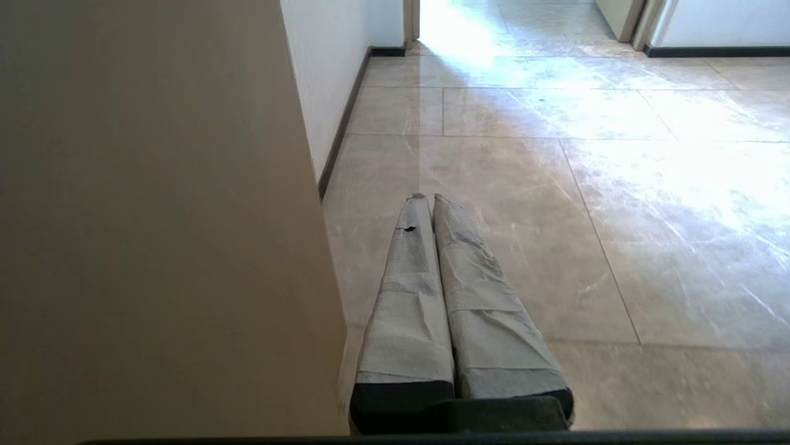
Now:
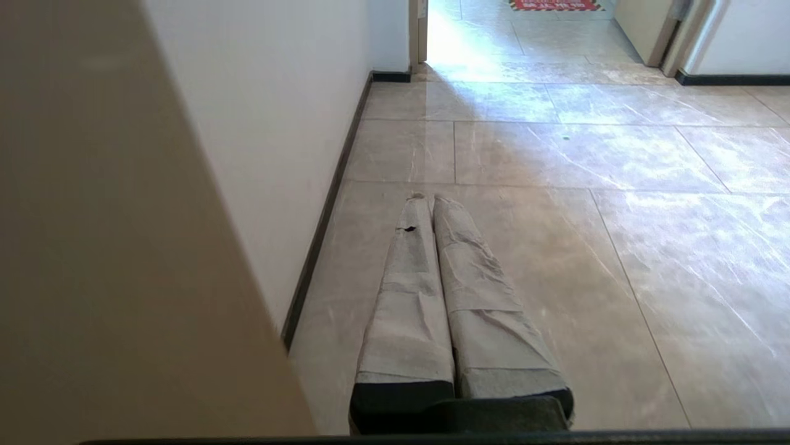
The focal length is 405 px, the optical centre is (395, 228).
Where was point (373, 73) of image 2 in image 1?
[371, 48]
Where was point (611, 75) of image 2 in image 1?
[586, 49]
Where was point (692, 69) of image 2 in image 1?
[657, 42]
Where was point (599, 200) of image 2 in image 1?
[566, 146]
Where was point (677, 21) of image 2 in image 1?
[644, 0]
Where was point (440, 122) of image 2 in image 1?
[431, 88]
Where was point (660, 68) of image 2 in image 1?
[631, 43]
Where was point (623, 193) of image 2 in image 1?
[587, 141]
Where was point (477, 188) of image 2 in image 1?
[461, 138]
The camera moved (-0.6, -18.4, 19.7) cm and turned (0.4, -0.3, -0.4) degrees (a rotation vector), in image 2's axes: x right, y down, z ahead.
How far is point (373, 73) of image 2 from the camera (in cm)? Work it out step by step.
Match in image 1: (371, 48)
Lens distortion: small
Without the rotation = (371, 48) rotated by (-0.4, 0.3, 0.4) degrees = (374, 51)
Disparity in y = 51 − 73 = -22 px
Pixels from centre = 51 − 228 = -177 px
Depth = (focal length × move down − pixels from centre × move ahead) ÷ disparity = (405 × (-18.4) − (-177) × 19.7) ÷ (-22) = (-7452 − (-3486.9)) ÷ (-22) = -3965.1 ÷ (-22) = 180.2 cm
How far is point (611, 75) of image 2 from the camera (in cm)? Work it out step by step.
Match in image 1: (586, 49)
Lens distortion: small
Without the rotation = (586, 49) rotated by (-0.4, 0.3, 0.4) degrees = (589, 53)
Disparity in x = 589 − 611 = -22 px
Pixels from centre = 589 − 395 = 194 px
Depth = (focal length × move right − pixels from centre × move ahead) ÷ disparity = (405 × (-0.6) − 194 × 19.7) ÷ (-22) = (-243 − 3821.8) ÷ (-22) = -4064.8 ÷ (-22) = 184.8 cm
